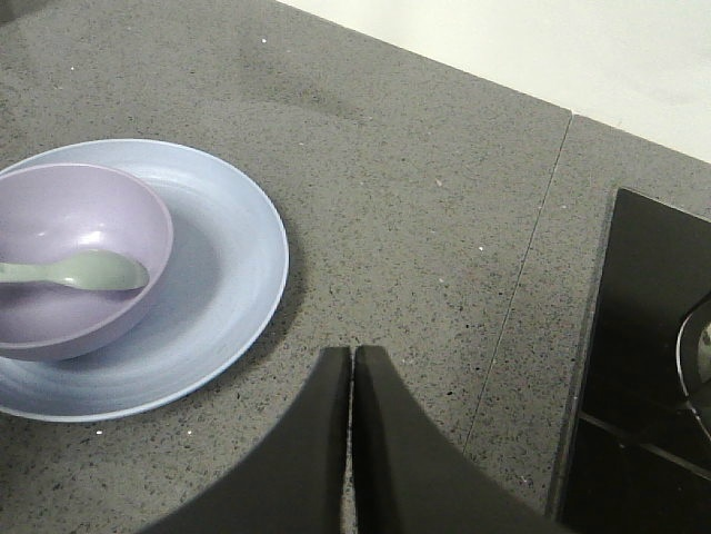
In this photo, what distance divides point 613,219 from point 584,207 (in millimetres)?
26

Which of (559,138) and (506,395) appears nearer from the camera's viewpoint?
(506,395)

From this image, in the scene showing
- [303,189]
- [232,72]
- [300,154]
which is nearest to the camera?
[303,189]

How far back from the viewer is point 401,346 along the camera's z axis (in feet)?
1.198

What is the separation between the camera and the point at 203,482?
29.1 centimetres

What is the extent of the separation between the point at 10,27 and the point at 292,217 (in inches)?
14.52

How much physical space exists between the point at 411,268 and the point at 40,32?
0.441 m

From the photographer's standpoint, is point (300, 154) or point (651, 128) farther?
point (651, 128)

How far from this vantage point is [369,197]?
0.457 meters

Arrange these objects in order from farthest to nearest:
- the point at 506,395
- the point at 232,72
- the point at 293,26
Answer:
the point at 293,26, the point at 232,72, the point at 506,395

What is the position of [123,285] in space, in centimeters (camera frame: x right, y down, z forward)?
(-15.1, 2.0, 35.4)

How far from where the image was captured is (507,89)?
1.991 feet

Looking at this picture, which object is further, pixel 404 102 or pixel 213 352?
pixel 404 102

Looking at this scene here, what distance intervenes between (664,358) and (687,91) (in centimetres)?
29.6

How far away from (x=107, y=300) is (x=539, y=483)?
28.4 centimetres

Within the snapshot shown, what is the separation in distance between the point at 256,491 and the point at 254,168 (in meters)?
0.411

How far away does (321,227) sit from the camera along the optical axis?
42.5 centimetres

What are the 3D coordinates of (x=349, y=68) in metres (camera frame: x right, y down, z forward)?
(-0.011, -0.198, 0.585)

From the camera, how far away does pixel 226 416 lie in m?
0.314

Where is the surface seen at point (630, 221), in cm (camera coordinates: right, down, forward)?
(23.9, -2.8, 49.0)

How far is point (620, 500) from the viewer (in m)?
0.320

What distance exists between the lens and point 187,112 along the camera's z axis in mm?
494

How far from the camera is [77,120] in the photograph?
46.5cm
